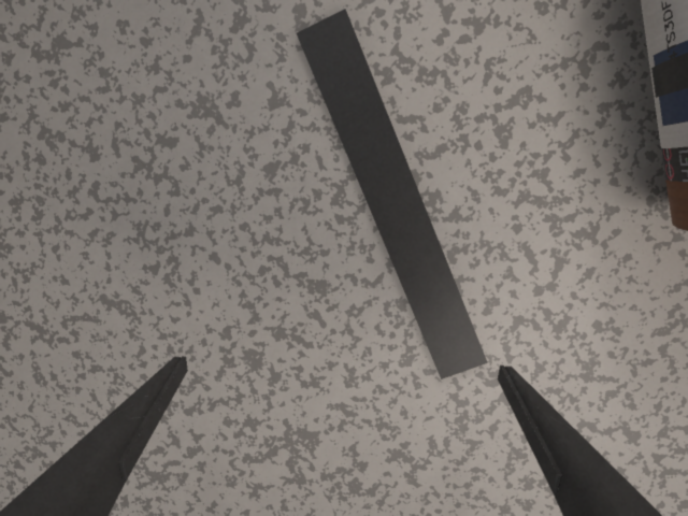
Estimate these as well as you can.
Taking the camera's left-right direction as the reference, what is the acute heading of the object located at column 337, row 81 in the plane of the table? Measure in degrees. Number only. 67
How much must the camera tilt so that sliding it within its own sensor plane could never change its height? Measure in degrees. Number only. 11
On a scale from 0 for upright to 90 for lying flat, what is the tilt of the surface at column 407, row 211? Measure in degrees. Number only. 90
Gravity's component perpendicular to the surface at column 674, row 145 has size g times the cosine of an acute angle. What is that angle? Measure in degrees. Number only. 85
